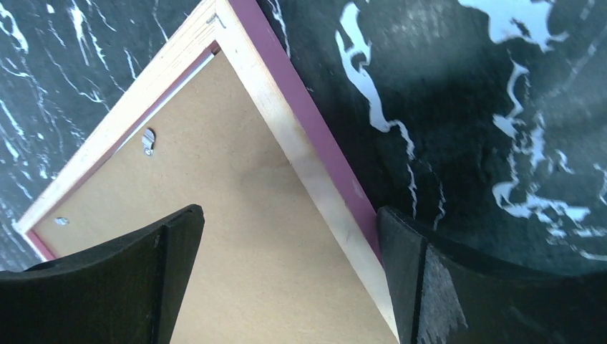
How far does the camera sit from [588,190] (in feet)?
0.365

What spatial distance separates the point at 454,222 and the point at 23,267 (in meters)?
0.690

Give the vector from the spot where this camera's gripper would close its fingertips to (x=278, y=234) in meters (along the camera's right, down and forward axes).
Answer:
(-0.007, 0.018, 0.036)

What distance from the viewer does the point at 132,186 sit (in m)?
0.237

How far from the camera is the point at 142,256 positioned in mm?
92

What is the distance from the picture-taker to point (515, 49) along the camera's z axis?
10.3 cm

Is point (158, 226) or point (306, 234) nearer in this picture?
point (158, 226)

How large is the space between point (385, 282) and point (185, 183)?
0.138 m

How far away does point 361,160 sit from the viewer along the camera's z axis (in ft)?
0.481

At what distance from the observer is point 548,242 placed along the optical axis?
0.125m

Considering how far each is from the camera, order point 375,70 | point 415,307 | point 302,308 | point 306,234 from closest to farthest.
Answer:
point 415,307, point 375,70, point 306,234, point 302,308

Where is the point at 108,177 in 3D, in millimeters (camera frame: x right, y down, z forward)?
(-157, 2, 247)

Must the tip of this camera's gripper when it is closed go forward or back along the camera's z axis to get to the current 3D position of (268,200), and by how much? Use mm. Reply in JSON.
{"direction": "forward", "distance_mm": 28}

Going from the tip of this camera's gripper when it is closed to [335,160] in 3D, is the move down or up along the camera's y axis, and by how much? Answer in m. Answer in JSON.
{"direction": "up", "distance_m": 0.025}

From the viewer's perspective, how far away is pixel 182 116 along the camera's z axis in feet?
0.587

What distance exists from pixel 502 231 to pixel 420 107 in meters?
0.064

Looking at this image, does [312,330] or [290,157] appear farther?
[312,330]

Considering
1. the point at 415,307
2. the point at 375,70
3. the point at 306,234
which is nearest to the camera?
the point at 415,307

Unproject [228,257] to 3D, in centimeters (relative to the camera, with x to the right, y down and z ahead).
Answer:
(-5.3, 5.8, 21.9)

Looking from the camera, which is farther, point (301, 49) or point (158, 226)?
point (301, 49)

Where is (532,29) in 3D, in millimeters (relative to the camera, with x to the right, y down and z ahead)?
(74, -47, 99)

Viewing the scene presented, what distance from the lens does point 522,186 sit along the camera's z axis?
0.120m

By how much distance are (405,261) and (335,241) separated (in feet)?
0.202

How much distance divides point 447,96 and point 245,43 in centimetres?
8.4

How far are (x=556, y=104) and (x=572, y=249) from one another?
2.37 inches

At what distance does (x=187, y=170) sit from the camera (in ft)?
0.651

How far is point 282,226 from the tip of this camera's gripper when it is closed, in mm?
35
